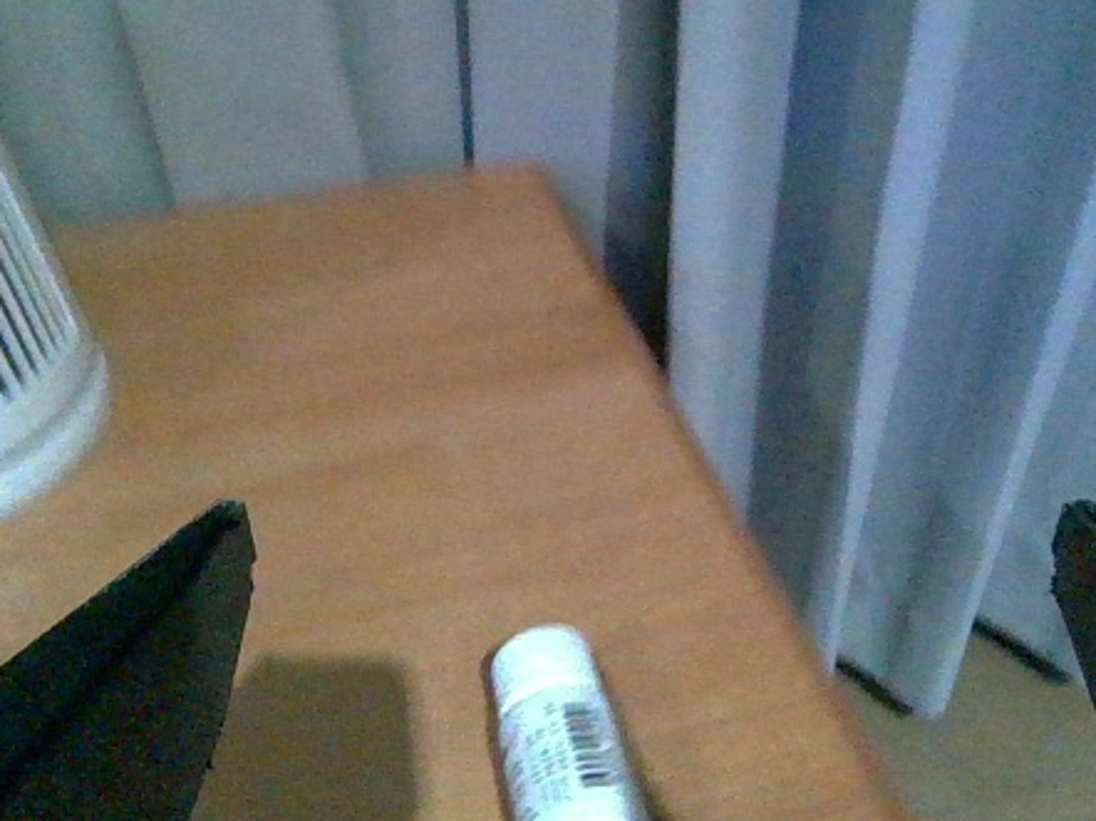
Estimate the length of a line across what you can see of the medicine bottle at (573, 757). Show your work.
Physical span ≈ 3.2 cm
Edge pixels: (501, 778), (625, 742)
Span in the image = √((625 − 501)² + (778 − 742)²) = 129 px
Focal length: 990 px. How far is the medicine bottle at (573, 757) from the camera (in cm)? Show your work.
Depth = focal length × physical span ÷ span in the image = 990 × 3.2 ÷ 129 = 24.6 cm
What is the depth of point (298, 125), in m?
0.485
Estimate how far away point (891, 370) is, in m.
0.577
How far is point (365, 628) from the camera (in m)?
0.292
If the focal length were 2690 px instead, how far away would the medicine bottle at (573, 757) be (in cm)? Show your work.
Depth = focal length × physical span ÷ span in the image = 2690 × 3.2 ÷ 129 = 66.7 cm
